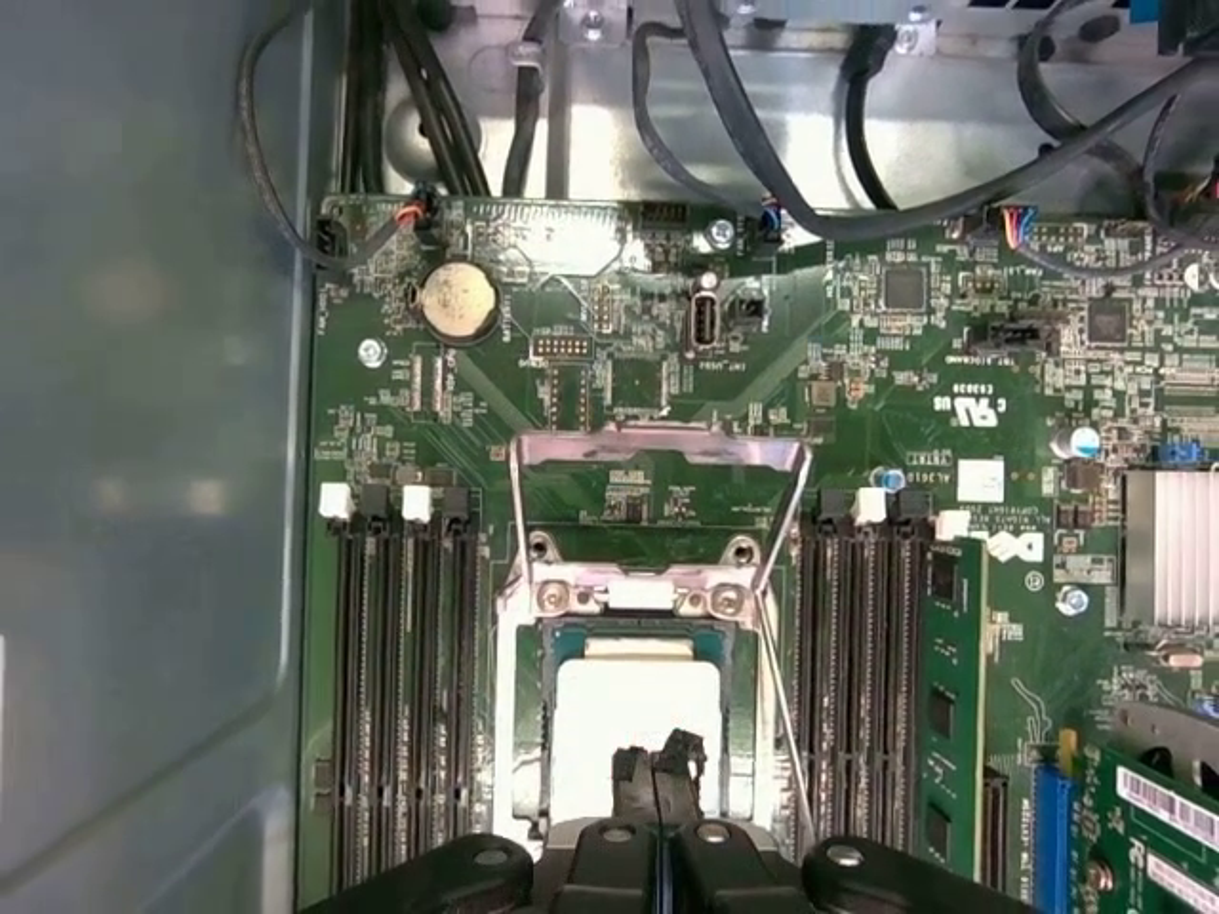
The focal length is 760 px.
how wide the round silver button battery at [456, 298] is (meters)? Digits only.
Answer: 0.02
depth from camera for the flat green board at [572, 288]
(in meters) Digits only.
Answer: 0.21
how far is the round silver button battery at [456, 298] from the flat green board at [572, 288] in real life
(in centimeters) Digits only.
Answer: 3
